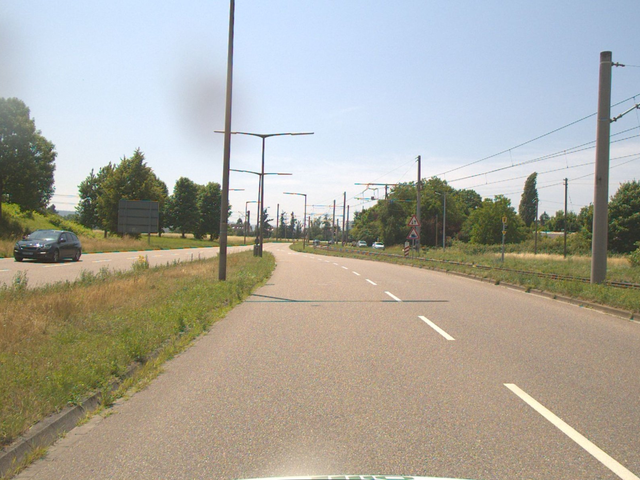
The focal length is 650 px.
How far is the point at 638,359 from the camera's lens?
805 cm

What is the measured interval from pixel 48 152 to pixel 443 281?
145ft

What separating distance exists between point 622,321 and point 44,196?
175 feet

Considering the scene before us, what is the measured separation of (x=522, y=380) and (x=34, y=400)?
4.82 meters

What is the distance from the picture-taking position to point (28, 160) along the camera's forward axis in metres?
53.3

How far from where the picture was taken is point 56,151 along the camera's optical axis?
56.6 meters

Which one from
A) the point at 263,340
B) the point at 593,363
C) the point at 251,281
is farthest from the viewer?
the point at 251,281

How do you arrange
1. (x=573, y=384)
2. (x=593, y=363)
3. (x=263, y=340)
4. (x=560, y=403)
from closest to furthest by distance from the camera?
1. (x=560, y=403)
2. (x=573, y=384)
3. (x=593, y=363)
4. (x=263, y=340)

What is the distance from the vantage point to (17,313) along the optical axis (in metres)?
9.44

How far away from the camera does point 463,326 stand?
1104cm

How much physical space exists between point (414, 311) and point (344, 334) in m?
3.65

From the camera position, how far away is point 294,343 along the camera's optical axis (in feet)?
30.7

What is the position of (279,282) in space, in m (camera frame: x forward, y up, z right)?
(22.48, -1.41, -1.42)

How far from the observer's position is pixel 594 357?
8259 mm

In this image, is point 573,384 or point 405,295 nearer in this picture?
point 573,384

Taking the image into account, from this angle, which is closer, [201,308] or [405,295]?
[201,308]

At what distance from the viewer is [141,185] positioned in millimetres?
68926

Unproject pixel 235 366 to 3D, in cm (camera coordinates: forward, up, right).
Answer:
(758, -141, -99)

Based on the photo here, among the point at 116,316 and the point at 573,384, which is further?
the point at 116,316

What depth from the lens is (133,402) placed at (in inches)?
237

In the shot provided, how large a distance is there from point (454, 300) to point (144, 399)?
10685 millimetres

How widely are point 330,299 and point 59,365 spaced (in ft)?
32.2

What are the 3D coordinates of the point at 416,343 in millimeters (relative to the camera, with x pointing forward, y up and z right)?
(9257, -1406, 1388)
